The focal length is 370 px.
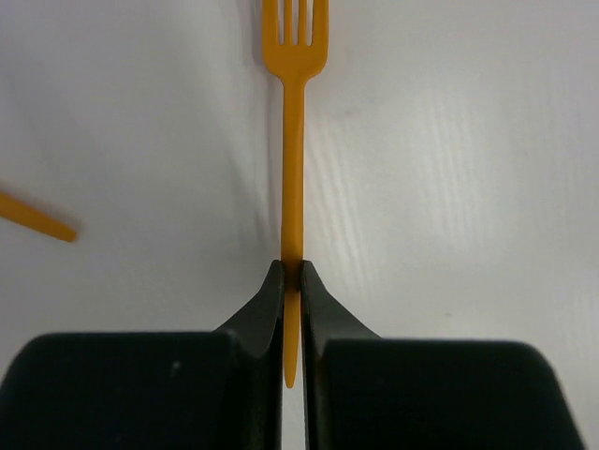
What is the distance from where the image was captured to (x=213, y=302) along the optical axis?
0.159 meters

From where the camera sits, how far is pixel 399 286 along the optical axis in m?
0.173

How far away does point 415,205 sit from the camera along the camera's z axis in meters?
0.164

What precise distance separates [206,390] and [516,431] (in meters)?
0.026

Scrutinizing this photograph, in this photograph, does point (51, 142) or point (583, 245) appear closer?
point (51, 142)

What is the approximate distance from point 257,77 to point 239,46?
1.2cm

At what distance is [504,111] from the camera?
159 millimetres

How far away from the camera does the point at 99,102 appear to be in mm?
130

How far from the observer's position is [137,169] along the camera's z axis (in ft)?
0.454

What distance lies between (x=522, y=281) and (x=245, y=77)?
6.52 inches

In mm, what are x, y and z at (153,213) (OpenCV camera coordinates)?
(-58, -5, 144)

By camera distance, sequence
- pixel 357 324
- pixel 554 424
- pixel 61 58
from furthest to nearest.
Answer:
pixel 61 58, pixel 357 324, pixel 554 424

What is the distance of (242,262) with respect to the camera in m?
0.156

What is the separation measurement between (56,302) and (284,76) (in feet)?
0.412

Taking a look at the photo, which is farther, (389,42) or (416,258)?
(416,258)

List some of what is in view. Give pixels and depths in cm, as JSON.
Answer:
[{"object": "white table", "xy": [469, 170], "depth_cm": 16.4}]

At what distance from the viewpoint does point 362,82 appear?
0.145 m

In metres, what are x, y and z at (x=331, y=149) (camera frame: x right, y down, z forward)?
(0.013, -0.032, 0.150)
